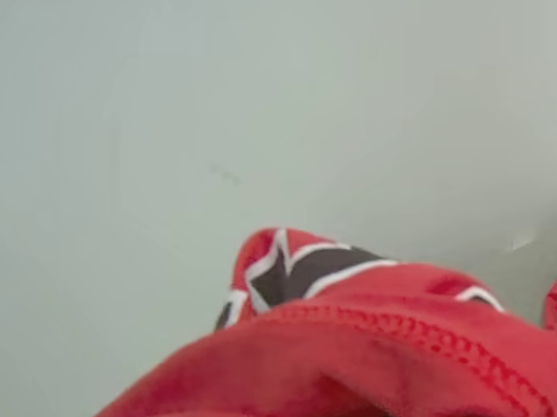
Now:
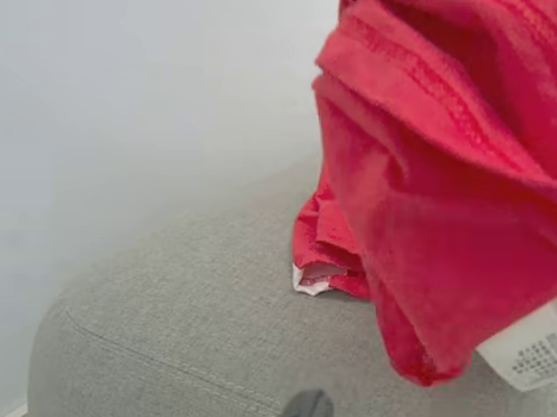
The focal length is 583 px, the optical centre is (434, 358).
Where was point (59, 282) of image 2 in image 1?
hidden
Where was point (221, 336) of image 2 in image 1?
hidden
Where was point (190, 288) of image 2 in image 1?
hidden
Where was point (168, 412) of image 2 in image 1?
out of view
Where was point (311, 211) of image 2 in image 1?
out of view
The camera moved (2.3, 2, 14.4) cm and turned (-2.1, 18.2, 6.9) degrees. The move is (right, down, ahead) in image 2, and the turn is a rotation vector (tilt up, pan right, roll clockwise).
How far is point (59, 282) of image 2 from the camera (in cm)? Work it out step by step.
In image 1: hidden, so can't triangulate
Depth ≈ 65.3 cm
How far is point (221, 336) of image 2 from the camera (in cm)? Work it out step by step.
In image 1: hidden, so can't triangulate
Depth ≈ 37.2 cm
